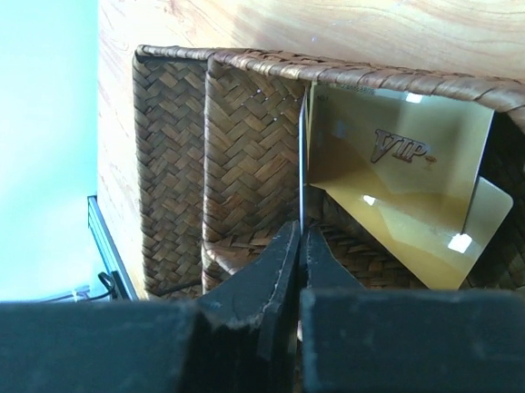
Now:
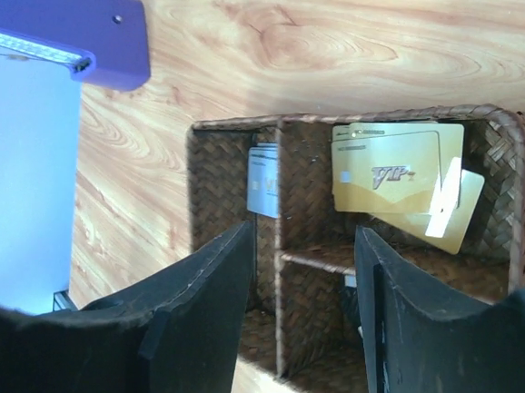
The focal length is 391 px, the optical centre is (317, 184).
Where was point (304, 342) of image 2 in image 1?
hidden
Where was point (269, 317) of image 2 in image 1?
hidden
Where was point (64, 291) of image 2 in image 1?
[95, 196]
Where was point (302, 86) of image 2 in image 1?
[294, 4]
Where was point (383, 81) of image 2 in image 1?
[397, 6]
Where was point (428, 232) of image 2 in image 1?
[411, 257]
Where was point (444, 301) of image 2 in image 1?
on the gripper
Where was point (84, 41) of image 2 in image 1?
out of view
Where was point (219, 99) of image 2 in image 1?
[209, 12]
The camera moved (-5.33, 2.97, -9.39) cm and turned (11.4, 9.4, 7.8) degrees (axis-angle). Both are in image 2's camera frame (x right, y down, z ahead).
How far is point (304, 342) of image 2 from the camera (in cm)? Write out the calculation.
Match in image 1: hidden, so can't triangulate
Depth by eye: about 29.2 cm
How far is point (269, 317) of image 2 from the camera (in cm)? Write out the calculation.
Match in image 1: hidden, so can't triangulate
Depth by eye: about 38.0 cm
